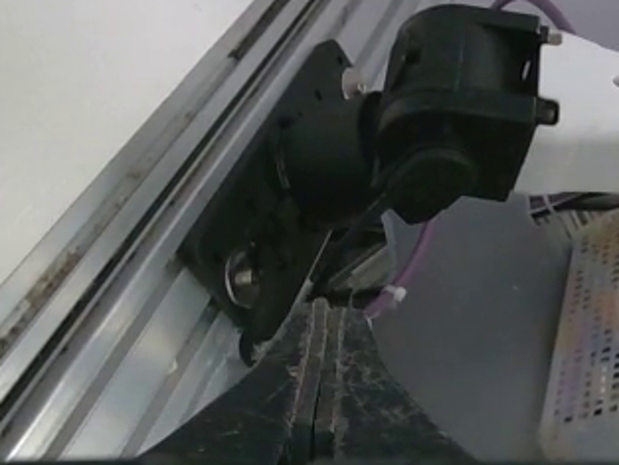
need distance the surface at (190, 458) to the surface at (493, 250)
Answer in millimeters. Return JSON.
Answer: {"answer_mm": 582}
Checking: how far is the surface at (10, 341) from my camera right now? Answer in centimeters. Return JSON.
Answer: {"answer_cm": 29.3}
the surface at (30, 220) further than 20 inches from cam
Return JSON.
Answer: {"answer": false}
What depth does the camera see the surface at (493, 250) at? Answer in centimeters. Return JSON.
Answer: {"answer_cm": 63.4}
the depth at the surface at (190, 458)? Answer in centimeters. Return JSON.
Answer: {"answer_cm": 7.6}
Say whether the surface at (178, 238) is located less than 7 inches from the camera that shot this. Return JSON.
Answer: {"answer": false}
